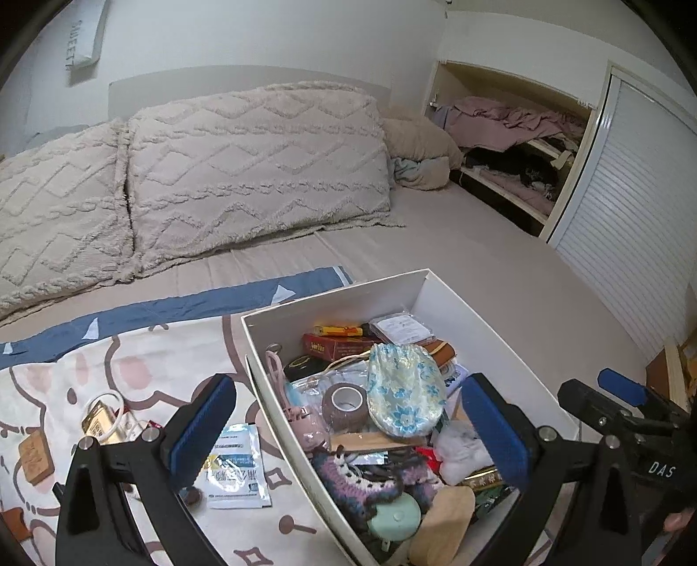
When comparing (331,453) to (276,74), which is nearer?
(331,453)

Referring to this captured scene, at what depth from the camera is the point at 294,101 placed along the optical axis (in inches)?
21.52

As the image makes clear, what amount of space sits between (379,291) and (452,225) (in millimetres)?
565

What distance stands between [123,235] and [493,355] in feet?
2.227

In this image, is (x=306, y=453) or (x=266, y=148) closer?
(x=306, y=453)

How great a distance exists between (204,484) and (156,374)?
0.150 m

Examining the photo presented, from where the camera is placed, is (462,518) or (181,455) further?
(462,518)

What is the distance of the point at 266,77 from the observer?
745mm

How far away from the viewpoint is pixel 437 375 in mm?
256

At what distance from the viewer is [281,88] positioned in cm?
53.8

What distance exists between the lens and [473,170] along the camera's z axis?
1.081 meters

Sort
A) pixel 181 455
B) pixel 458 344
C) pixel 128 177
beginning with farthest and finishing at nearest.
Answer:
pixel 128 177, pixel 458 344, pixel 181 455

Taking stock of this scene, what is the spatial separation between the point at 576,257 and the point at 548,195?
31.4cm

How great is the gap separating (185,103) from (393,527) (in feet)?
2.617

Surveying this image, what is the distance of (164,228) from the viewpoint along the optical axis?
0.450 metres

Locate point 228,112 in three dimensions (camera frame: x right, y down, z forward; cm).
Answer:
(-26.6, -39.0, 47.8)

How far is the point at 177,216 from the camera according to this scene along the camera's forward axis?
457 mm

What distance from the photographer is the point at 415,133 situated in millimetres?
893

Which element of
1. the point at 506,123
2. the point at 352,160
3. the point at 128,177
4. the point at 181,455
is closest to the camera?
the point at 181,455

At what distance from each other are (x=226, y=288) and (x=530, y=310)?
645 mm

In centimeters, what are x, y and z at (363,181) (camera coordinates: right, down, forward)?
(4.0, -26.5, 66.7)

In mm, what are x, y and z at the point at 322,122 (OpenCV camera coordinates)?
(-62, -401, 586)

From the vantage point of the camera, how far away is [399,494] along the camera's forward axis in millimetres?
152
